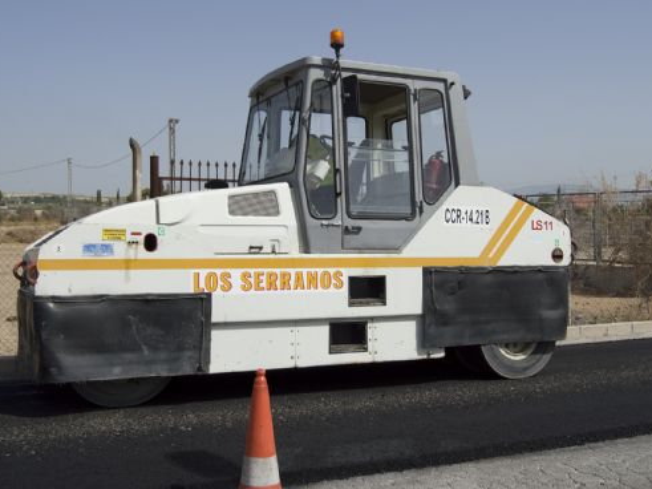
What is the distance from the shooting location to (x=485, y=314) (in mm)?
7016

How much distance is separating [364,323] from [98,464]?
2.53 m

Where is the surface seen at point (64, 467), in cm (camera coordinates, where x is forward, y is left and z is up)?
(484, 159, -136)

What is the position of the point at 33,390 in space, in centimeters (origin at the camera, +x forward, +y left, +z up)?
(698, 257, -128)

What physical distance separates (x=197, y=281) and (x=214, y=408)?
1.08 m

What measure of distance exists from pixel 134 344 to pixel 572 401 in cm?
363

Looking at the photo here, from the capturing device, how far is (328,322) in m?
6.47

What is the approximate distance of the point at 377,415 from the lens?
6125mm

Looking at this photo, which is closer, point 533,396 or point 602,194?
point 533,396

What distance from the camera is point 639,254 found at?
49.3 feet

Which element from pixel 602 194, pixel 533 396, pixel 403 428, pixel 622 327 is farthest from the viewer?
pixel 602 194

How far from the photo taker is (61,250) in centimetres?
574

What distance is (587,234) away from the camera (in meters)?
17.1

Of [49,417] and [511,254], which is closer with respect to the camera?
[49,417]

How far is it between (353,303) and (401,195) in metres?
1.08

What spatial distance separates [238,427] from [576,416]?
263 cm

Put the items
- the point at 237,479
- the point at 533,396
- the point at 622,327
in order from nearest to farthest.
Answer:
the point at 237,479 < the point at 533,396 < the point at 622,327

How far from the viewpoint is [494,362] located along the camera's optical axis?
24.1 ft

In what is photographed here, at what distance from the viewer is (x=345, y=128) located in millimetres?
6691

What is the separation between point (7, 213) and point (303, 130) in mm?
45983

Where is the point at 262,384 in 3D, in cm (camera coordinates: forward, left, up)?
(422, 34, -75)

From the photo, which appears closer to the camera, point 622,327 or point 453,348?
point 453,348

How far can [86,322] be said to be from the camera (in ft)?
18.9
